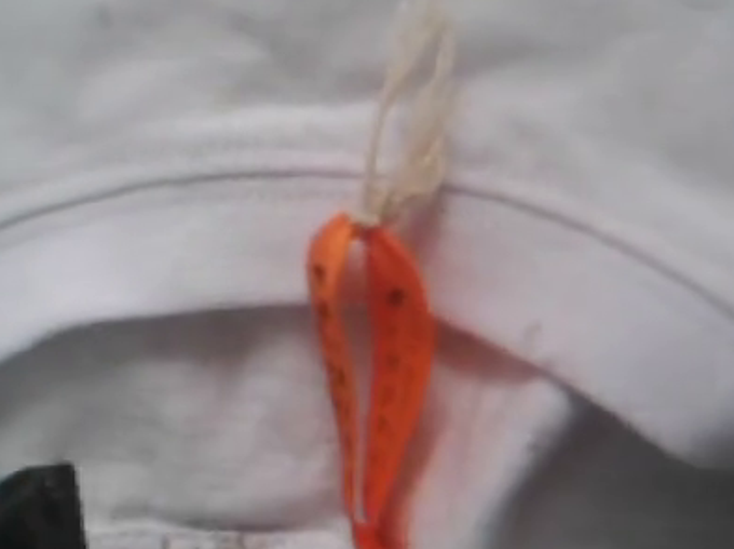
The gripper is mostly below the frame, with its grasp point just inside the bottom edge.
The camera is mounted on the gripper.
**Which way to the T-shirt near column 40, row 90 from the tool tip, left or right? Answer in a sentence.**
The T-shirt near column 40, row 90 lies to the gripper's left.

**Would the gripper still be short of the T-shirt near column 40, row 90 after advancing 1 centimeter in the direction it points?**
yes

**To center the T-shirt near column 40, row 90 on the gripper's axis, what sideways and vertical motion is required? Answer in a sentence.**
It's 5.1 cm to the left and 5.3 cm up in the gripper's frame.

